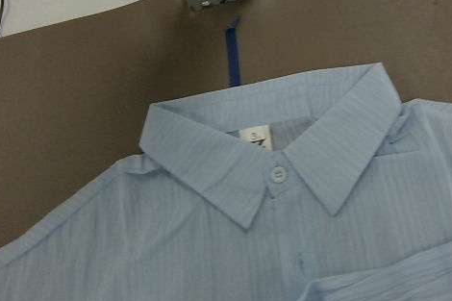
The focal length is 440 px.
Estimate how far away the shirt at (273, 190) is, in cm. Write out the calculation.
Real size ≈ 17.4 cm
Opposite edges: (251, 85), (296, 300)
Size in the image = √((296 − 251)² + (300 − 85)²) = 220 px
Distance from the camera = focal length × real size ÷ size in the image = 440 × 17.4 ÷ 220 = 34.8 cm
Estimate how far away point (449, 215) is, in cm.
31.7
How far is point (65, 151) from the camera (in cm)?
39.7
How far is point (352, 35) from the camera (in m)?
0.394
